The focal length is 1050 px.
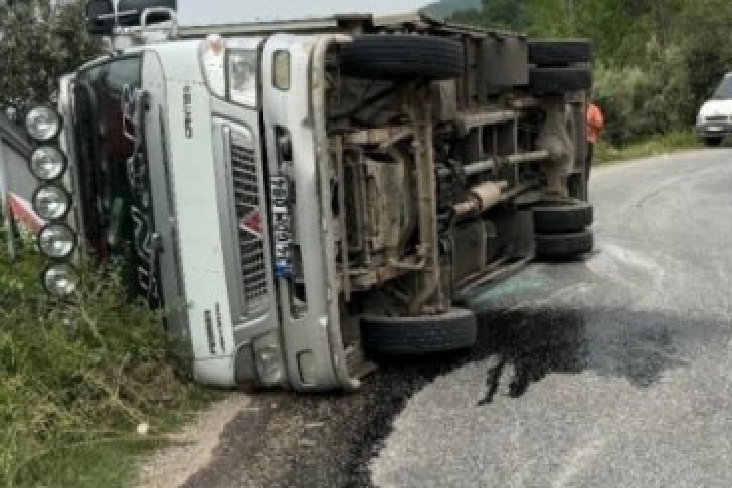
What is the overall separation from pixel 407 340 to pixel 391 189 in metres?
0.86

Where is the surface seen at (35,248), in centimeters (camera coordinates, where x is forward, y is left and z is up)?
(645, 189, -1)

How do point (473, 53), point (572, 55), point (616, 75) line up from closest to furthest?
point (473, 53)
point (572, 55)
point (616, 75)

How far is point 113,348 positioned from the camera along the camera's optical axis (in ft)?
19.0

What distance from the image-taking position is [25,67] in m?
17.5

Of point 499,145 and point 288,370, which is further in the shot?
point 499,145

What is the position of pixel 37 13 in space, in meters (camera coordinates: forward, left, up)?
(17.81, 5.28, 3.78)

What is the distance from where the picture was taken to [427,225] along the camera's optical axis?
247 inches

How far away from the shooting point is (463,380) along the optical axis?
20.2 ft

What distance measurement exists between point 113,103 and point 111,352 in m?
1.39

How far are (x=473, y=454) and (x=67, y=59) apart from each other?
14.5 meters

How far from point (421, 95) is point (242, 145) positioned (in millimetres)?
1299

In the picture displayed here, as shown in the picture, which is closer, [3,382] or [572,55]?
[3,382]

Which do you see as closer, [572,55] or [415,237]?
[415,237]

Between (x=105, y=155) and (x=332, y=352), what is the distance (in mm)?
1768

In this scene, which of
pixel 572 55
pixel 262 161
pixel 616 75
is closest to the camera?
pixel 262 161

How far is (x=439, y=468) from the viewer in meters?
4.77

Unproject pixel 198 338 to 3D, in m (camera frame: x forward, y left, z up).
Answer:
(5.86, 0.88, -0.50)

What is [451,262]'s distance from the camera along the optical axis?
726cm

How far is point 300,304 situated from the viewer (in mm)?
5615

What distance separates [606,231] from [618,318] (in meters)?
4.24

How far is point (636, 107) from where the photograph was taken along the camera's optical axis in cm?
3006

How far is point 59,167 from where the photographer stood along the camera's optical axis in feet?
20.5
